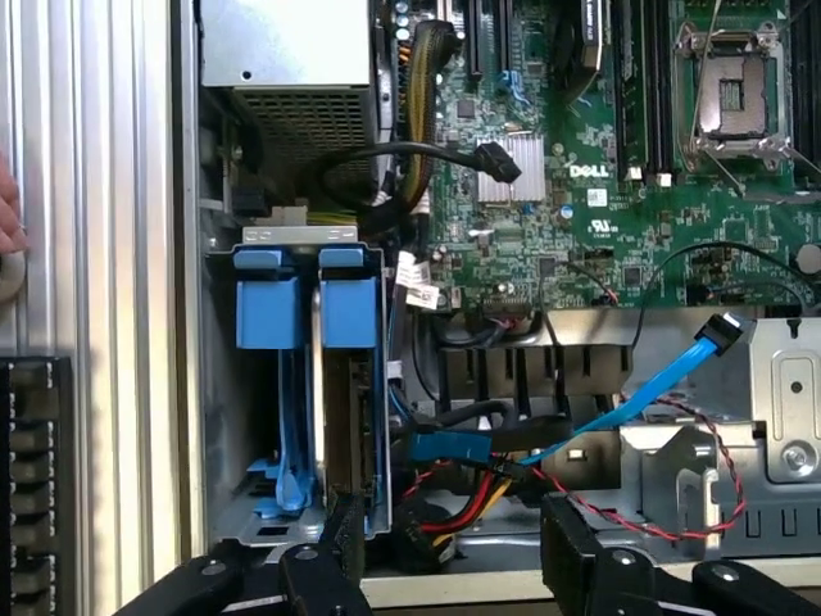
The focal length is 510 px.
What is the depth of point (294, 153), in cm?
25.9
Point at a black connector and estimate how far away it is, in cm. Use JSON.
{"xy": [497, 163], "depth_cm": 26.5}
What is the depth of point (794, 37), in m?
0.347
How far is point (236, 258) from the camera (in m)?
0.189
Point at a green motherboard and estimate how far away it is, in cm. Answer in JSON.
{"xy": [611, 217], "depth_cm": 34.2}
